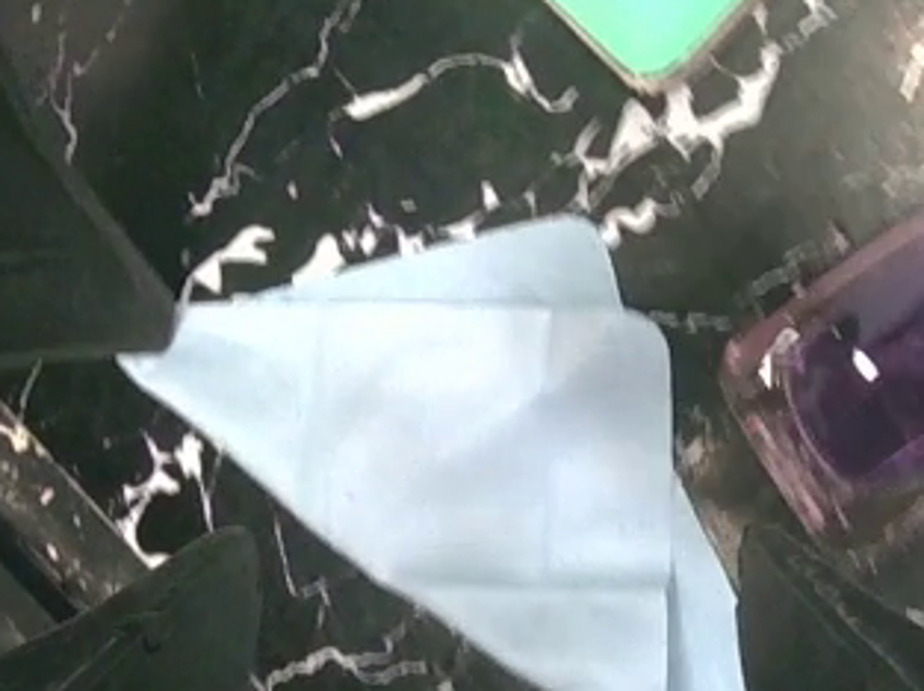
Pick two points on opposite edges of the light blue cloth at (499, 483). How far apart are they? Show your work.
Actual size ≈ 8.0 cm
Edge pixels: (407, 594), (639, 318)
Size in the image = √((639 − 407)² + (594 − 318)²) = 361 px
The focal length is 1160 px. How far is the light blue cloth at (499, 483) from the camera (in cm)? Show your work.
Depth = focal length × actual size ÷ size in the image = 1160 × 8.0 ÷ 361 = 25.7 cm
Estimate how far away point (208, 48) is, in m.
0.26
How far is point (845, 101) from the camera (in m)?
0.22
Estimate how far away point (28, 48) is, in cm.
27.4
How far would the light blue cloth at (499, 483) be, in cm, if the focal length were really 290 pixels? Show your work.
Depth = focal length × actual size ÷ size in the image = 290 × 8.0 ÷ 361 = 6.4 cm
